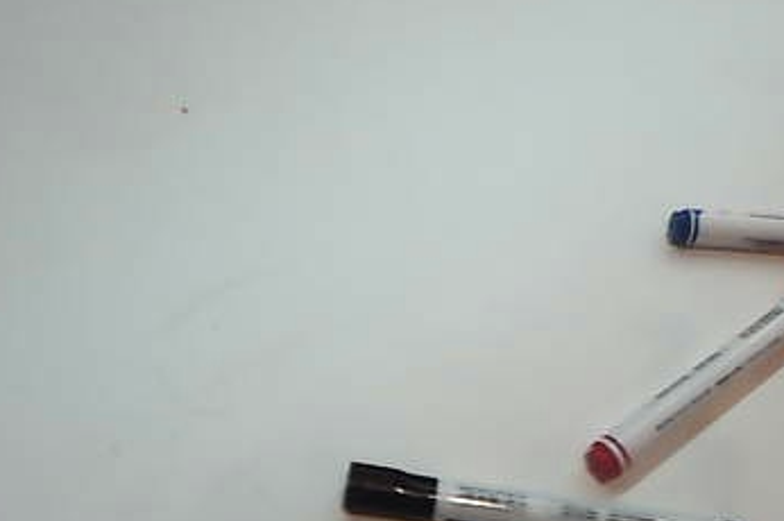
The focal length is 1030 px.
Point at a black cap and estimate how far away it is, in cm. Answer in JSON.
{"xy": [379, 490], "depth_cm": 34.8}
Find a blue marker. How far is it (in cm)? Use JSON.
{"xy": [778, 234], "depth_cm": 44.4}
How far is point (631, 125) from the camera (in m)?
0.47
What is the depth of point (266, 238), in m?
0.41
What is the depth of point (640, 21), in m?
0.50
